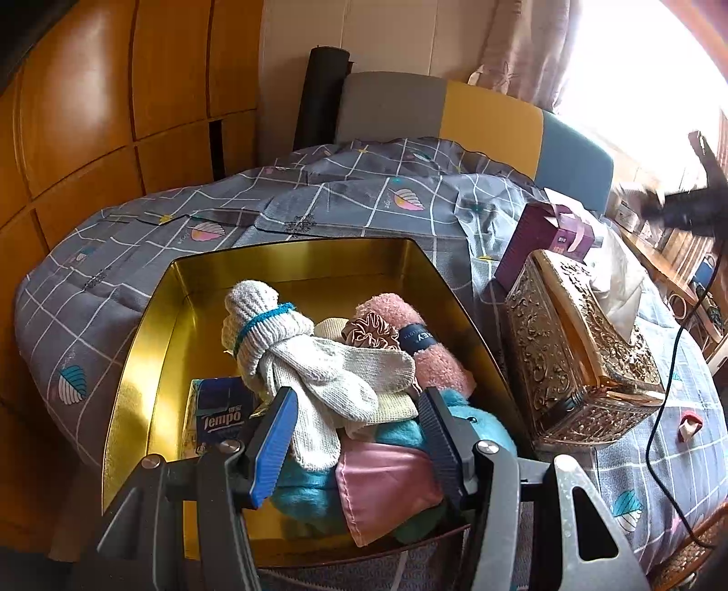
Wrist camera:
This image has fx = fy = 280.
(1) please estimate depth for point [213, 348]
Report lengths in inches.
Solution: 9.5 in
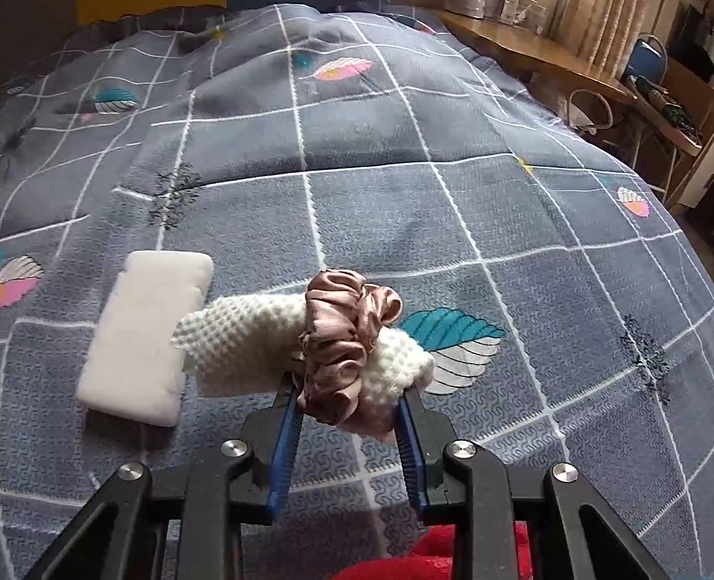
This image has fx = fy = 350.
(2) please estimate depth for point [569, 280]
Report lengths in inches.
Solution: 8.6 in
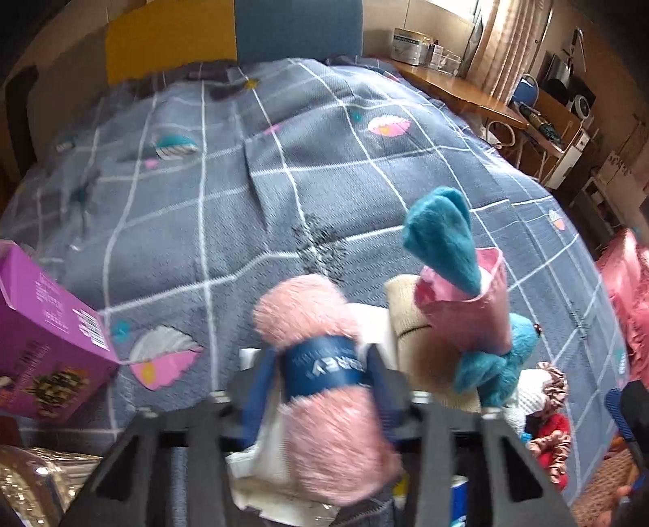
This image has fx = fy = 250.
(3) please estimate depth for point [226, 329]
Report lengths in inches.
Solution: 6.7 in
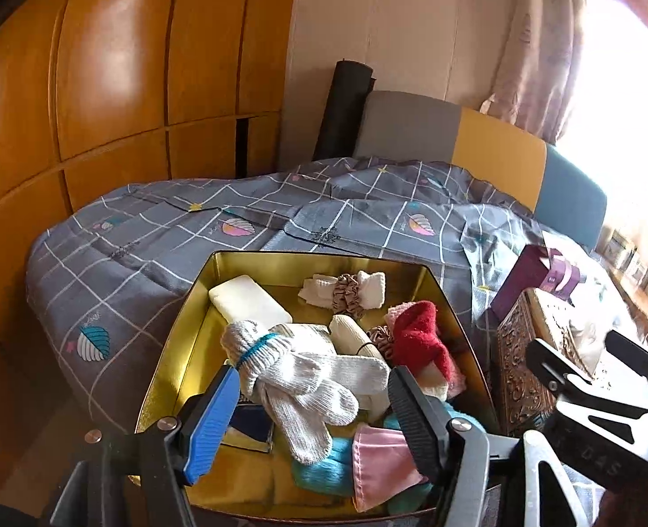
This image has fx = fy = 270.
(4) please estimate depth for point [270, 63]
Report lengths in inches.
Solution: 41.6 in
